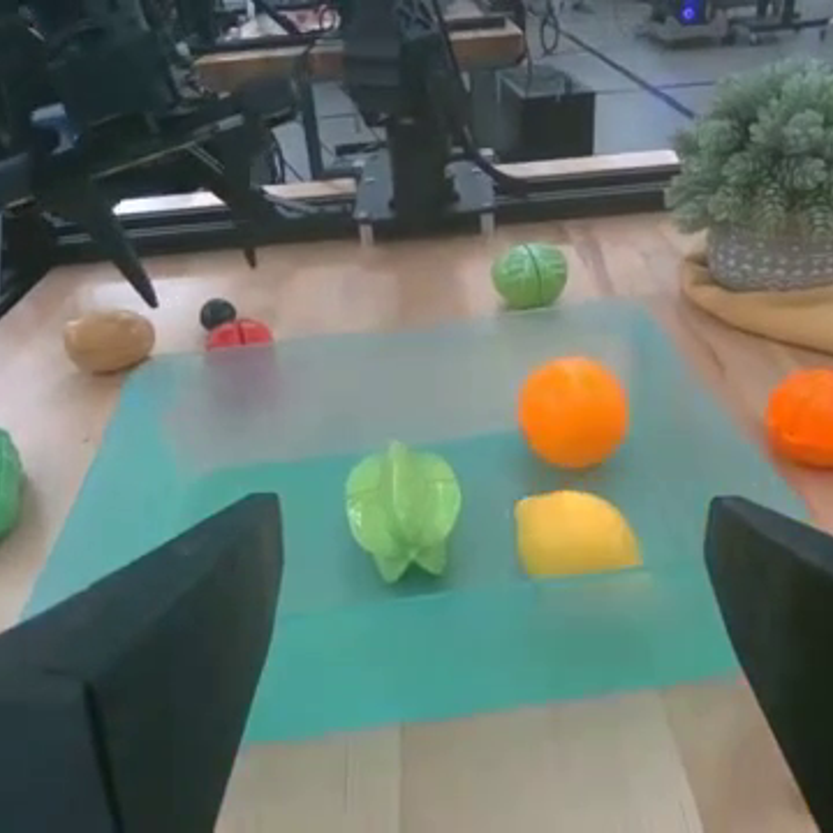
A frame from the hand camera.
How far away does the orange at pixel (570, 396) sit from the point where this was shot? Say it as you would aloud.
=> Thirty-five centimetres.
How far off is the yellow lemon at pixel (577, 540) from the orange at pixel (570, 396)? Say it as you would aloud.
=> Eight centimetres.
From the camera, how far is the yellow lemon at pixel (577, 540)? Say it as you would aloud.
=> Twenty-nine centimetres.
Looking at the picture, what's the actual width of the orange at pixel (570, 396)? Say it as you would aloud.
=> Five centimetres.
